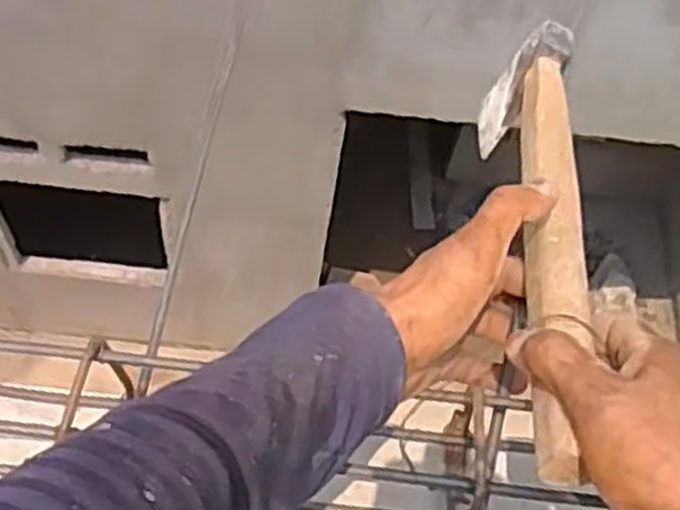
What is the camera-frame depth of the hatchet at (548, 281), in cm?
52.2
